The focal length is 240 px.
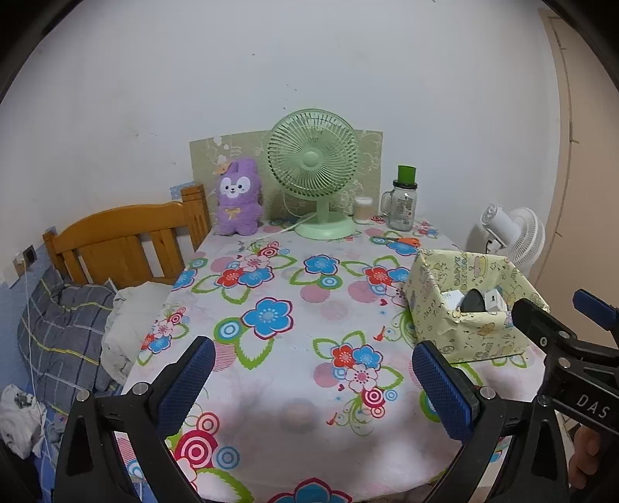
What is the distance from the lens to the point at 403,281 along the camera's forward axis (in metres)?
0.45

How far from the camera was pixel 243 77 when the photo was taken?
1.643ft

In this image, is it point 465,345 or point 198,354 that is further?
point 465,345

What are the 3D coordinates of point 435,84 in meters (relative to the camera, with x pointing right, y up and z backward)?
(0.408, 0.616, -0.528)

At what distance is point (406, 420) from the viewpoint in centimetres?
21.7

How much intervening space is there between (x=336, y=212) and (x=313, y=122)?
1.045ft

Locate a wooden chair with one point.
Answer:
(124,244)

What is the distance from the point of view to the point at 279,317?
1.226ft

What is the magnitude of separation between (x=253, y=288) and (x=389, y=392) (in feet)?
0.98

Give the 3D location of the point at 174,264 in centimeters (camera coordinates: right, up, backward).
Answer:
(-49.7, 2.3, -75.7)

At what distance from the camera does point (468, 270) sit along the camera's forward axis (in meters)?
0.35

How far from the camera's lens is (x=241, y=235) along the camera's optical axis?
65.0 cm

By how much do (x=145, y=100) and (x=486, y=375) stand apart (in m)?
1.07

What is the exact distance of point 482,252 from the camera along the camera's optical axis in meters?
0.89

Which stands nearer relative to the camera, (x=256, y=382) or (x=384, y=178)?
(x=256, y=382)

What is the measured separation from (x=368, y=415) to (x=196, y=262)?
19.23 inches

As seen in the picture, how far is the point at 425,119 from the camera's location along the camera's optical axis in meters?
0.60

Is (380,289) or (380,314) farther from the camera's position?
(380,289)
